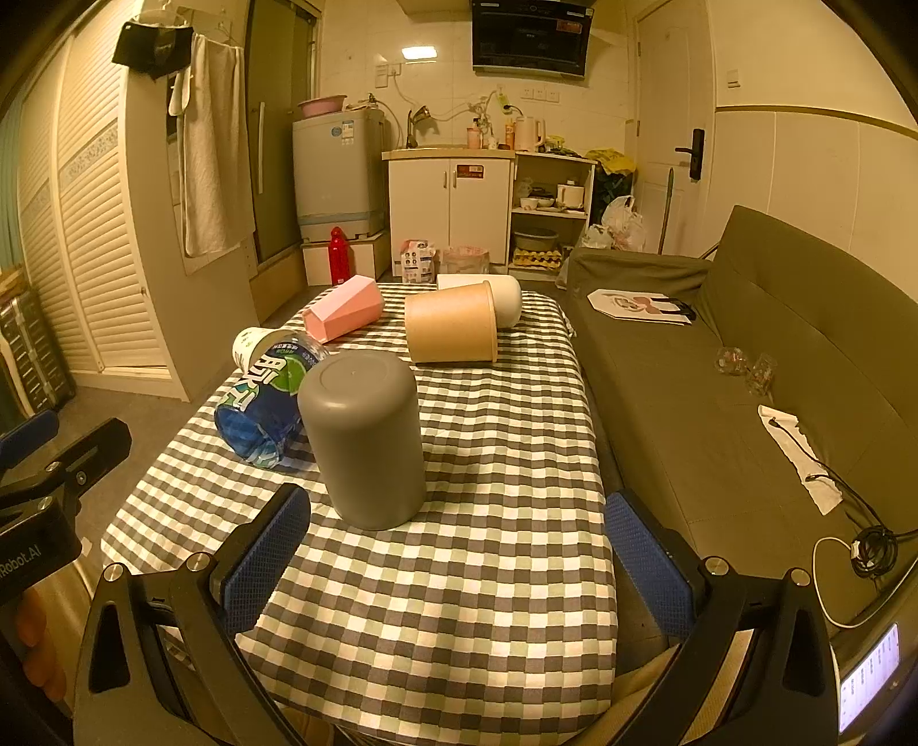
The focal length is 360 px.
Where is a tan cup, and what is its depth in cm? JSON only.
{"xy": [451, 325], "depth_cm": 33.8}
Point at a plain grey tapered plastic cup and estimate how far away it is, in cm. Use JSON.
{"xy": [358, 400], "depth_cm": 17.2}
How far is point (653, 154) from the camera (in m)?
1.49
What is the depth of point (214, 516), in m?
0.21
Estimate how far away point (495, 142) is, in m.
1.71
